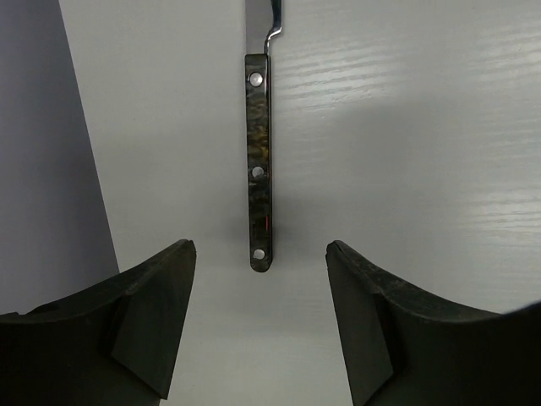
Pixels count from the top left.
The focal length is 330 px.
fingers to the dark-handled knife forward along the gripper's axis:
6.4 cm.
